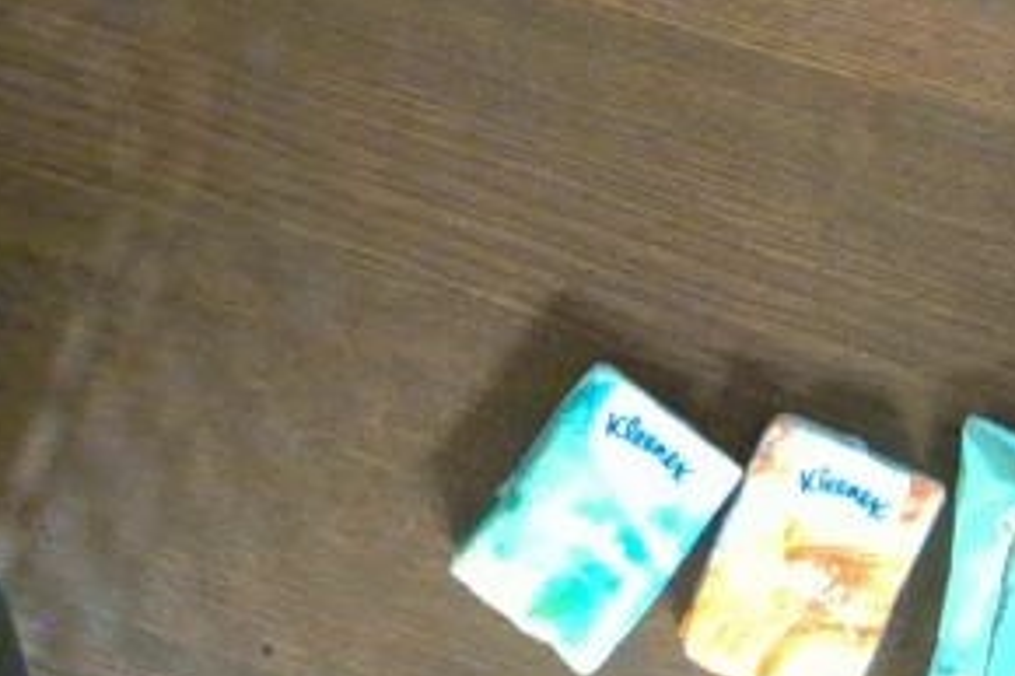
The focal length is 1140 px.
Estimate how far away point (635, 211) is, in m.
0.363
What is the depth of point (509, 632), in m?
0.355
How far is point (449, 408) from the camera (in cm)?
36.1
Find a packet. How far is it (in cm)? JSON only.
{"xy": [614, 492], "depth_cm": 32.7}
